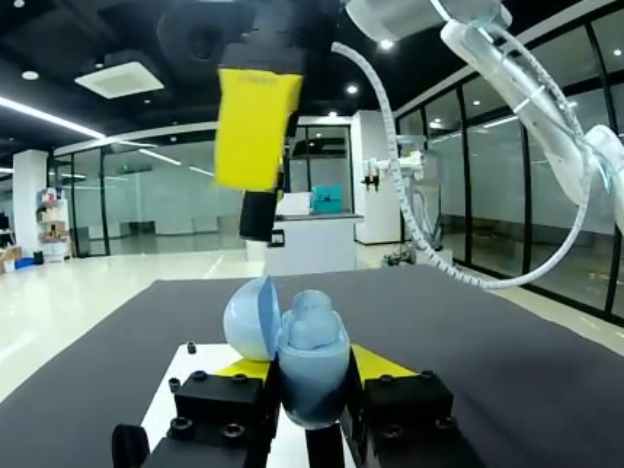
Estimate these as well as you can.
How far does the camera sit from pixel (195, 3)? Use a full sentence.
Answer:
The picture puts pixel (195, 3) at a depth of 0.13 m.
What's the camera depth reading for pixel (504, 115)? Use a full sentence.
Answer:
The picture puts pixel (504, 115) at a depth of 2.53 m.
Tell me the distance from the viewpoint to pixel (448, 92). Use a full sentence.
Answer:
From where the picture was taken, pixel (448, 92) is about 3.35 m away.
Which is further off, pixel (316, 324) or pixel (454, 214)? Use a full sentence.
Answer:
Looking at pixel (316, 324) and pixel (454, 214), the one further back is pixel (454, 214).
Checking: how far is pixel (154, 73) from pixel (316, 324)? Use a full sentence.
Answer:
Taking depth into account, pixel (154, 73) and pixel (316, 324) are 3.99 m apart.
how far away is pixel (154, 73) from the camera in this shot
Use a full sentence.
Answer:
The camera is separated from pixel (154, 73) by 2.99 m.
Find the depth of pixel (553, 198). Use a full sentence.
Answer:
The distance from the camera to pixel (553, 198) is 1.99 m.
